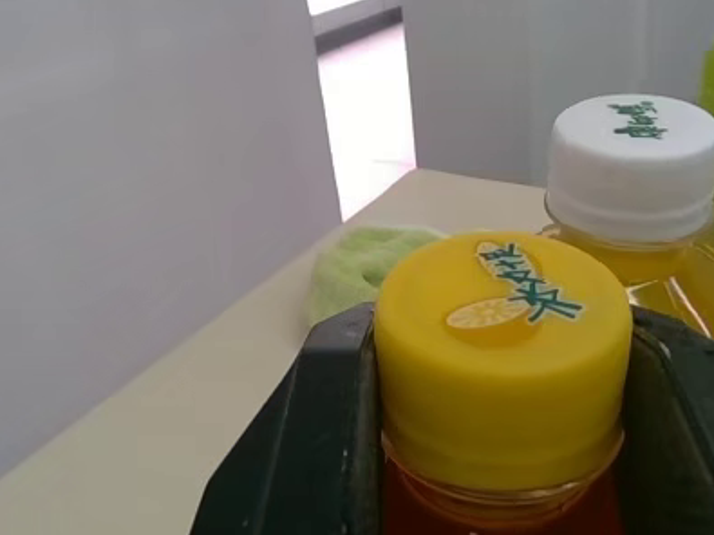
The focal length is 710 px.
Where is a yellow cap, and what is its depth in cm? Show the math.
Location: (501, 326)
Edges: (378, 355), (626, 368)
Apparent span = √((626 - 378)² + (368 - 355)²) = 248 px
Actual span ≈ 2.7 cm
Distance = focal length × actual span / apparent span = 710 × 2.7 / 248 = 7.7 cm
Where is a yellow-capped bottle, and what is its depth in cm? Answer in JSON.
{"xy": [633, 161], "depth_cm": 10.4}
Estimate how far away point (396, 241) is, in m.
0.61
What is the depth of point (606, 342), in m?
0.08
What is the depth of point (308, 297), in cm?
59.3
